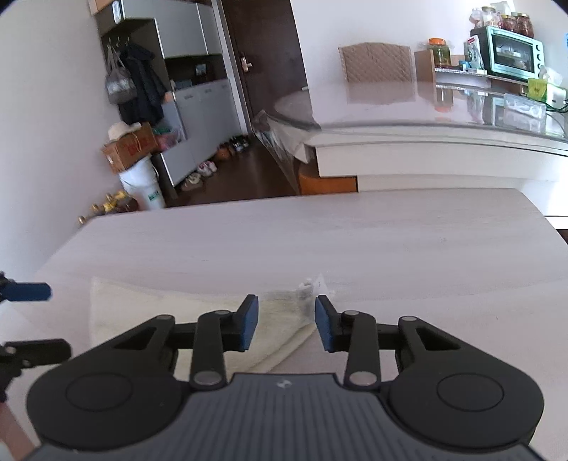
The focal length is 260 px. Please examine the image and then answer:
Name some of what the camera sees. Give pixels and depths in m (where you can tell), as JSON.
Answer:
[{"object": "towel", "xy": [198, 312]}, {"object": "white bucket", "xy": [141, 184], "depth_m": 1.827}]

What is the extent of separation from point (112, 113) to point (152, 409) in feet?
7.97

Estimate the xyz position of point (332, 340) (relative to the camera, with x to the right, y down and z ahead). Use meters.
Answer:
(0.017, 0.037, 0.091)

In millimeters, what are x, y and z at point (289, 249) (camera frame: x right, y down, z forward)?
(5, 8, 253)

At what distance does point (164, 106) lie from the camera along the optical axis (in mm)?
2013

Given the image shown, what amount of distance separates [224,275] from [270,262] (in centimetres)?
4.4

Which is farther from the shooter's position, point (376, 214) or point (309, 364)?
point (376, 214)

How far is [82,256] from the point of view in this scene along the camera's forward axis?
33.4 centimetres

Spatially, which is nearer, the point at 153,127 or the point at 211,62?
the point at 153,127

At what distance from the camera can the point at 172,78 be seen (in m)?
2.10

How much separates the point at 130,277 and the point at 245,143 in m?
2.97

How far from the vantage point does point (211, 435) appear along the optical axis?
3.8 centimetres

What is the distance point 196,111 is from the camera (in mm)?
2317

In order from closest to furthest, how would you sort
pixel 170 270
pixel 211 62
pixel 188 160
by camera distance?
pixel 170 270 < pixel 188 160 < pixel 211 62

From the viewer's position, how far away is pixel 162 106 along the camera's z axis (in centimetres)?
200.3

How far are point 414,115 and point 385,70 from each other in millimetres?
1313

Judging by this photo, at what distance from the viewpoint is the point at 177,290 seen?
0.754 feet

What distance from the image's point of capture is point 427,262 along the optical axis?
0.20 metres
